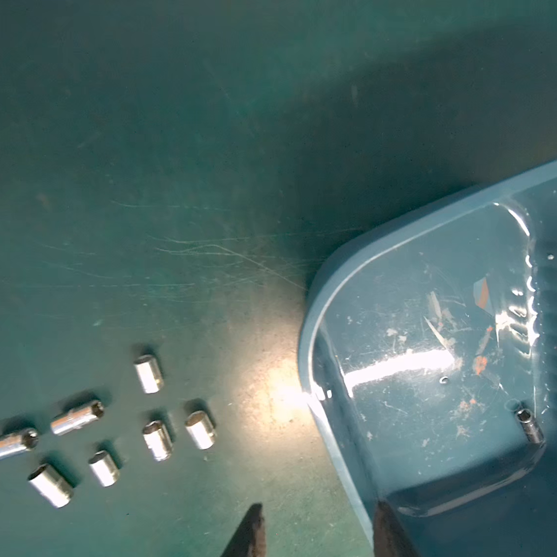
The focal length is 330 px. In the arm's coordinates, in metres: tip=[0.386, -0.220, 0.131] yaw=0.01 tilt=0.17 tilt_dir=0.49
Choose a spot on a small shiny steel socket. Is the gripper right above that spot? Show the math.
Small shiny steel socket: at (18, 442)
Where the gripper would land: (303, 376)
Gap right in the picture ≈ -0.171 m
Gap up in the picture ≈ -0.065 m
Picture right, in the arm's axes = (cos(yaw), sin(yaw)) = (cos(0.01), sin(0.01)) = (1.000, 0.010)
Picture up, in the arm's axes = (-sin(yaw), cos(yaw)) = (-0.010, 1.000)
Move = gap right · picture right + gap up · picture up = -0.171 · (1.000, 0.010) + (-0.065) · (-0.010, 1.000) = (-0.170, -0.067) m
Goal = tip + move = (0.386, -0.220) + (-0.170, -0.067) = (0.216, -0.287) m
Distance to move = √((-0.170)² + (-0.067)²) = 0.183 m
Lined up (within 0.02 m)? 0.183 ≥ 0.02, so no
